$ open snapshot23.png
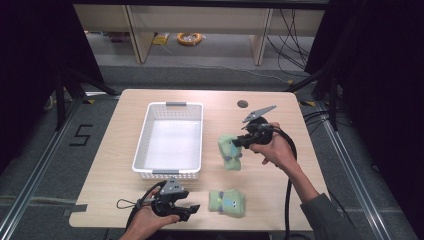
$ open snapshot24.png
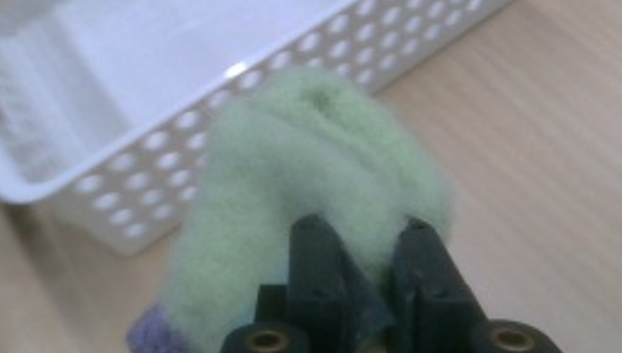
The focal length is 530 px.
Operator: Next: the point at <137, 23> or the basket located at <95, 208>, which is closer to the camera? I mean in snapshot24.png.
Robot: basket located at <95, 208>
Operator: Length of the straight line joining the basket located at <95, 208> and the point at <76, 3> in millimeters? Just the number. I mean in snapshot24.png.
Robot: 198
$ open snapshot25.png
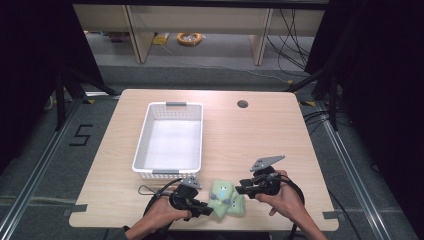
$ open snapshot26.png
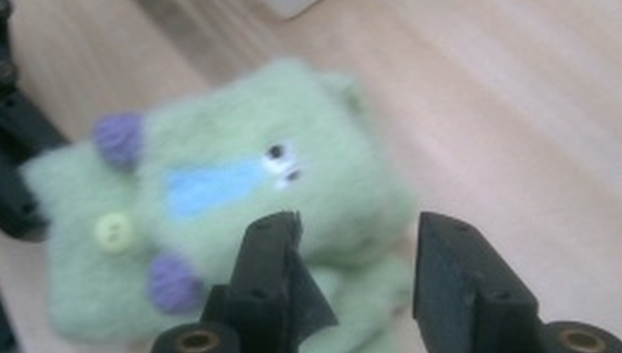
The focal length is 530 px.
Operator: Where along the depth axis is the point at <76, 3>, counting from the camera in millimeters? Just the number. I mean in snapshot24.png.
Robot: 354
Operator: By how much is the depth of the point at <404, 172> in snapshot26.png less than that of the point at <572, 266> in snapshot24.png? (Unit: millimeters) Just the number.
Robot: 49
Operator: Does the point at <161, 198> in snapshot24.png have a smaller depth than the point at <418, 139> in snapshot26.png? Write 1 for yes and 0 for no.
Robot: 0
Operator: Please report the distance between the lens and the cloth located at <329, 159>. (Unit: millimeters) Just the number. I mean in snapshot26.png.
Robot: 139
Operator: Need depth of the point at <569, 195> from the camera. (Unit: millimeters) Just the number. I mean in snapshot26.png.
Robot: 171
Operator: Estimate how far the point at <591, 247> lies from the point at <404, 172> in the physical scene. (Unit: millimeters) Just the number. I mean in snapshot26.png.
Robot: 64
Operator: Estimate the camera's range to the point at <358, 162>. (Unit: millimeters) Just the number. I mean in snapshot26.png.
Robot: 138
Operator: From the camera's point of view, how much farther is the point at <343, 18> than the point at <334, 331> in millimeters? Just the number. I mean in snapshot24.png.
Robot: 153
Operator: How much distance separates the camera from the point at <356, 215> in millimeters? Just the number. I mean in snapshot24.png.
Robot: 93
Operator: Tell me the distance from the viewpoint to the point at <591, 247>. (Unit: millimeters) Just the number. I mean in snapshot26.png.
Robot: 162
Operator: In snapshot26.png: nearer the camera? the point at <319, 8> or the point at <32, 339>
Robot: point at <32, 339>
